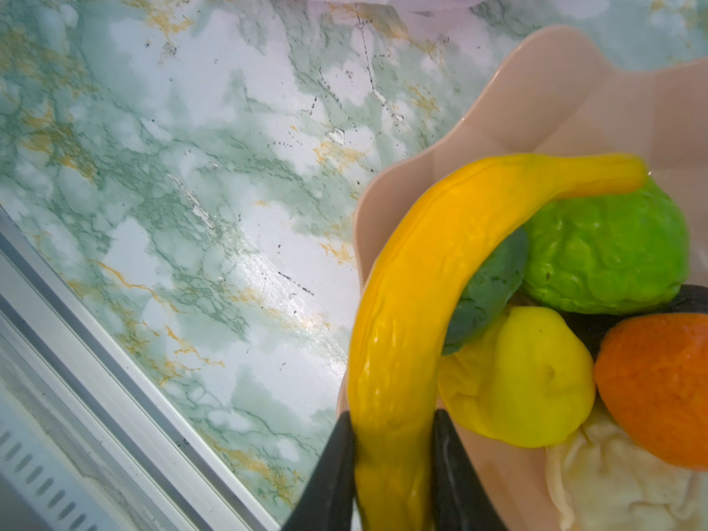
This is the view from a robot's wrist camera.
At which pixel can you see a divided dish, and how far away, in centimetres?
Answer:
Not found
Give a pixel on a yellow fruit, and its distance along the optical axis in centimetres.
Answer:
column 525, row 382, 11 cm
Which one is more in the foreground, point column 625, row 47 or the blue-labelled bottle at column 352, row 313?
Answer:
Can't see any blue-labelled bottle
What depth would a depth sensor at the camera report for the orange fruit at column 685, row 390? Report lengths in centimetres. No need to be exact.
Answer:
9 cm
